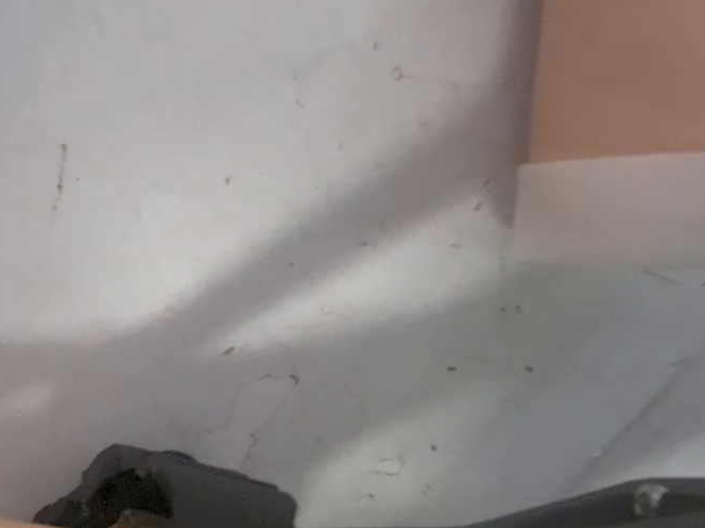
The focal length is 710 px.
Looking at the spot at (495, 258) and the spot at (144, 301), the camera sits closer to the spot at (144, 301).
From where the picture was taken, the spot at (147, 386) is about 14.4 centimetres away.
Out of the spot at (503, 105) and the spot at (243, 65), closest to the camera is the spot at (243, 65).
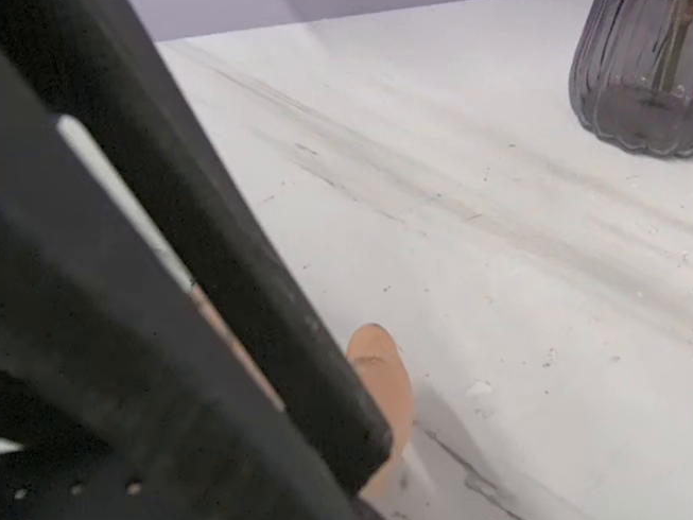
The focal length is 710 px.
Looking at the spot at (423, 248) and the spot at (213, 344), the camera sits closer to the spot at (213, 344).
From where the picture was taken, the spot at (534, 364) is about 28.8 centimetres away.
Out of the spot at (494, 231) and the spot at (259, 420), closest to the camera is the spot at (259, 420).
